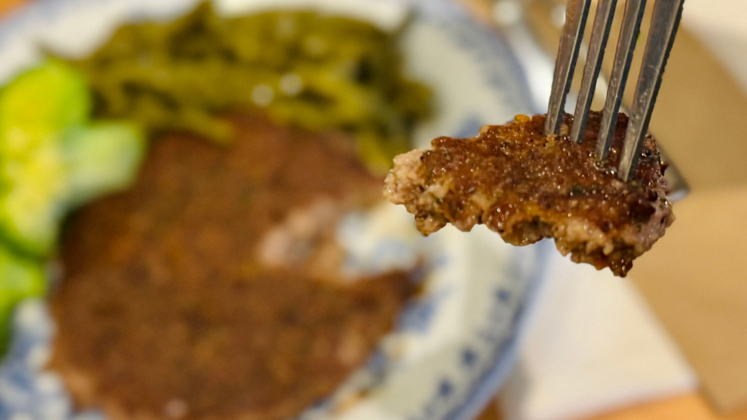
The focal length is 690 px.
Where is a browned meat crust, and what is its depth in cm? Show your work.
Pixel: (538, 190)
Edges: (393, 170), (670, 208)
Size in the image = sqrt((670 - 393)^2 + (208 - 170)^2) = 280 px
Real size ≈ 5.6 cm
Depth = focal length * real size / size in the image = 690 * 5.6 / 280 = 13.8 cm
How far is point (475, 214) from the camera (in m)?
0.138
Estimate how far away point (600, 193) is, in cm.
13.5
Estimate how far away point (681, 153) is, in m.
0.157
